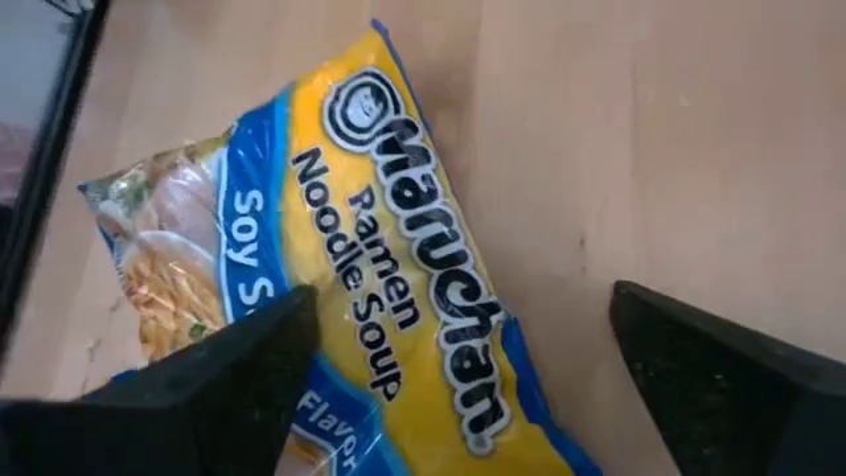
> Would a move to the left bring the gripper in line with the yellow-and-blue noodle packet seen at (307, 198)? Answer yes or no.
Yes.
